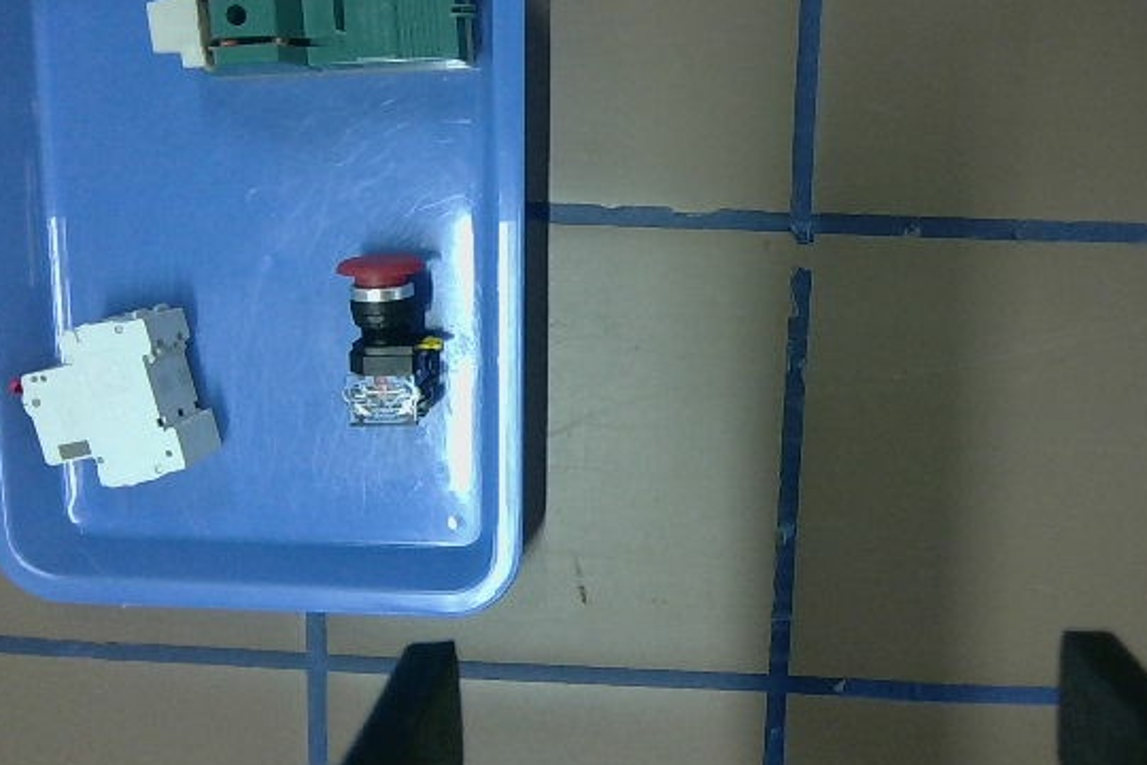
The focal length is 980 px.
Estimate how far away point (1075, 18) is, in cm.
45.6
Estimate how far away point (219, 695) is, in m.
0.519
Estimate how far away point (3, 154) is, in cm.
46.9
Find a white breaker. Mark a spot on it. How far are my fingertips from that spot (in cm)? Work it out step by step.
Where the fingertips would meet: pixel (751, 658), depth ≈ 16.0 cm
White breaker: pixel (113, 406), depth ≈ 46.0 cm
Forward = object depth − fingertip depth = 46.0 − 16.0 = 30.0 cm
Right of the fingertips ≈ -27.5 cm
Down from the fingertips ≈ -1.0 cm
Straight-line distance = √(forward² + right² + down²) = √(30.0² + (-27.5)² + (-1.0)²) = 40.7 cm
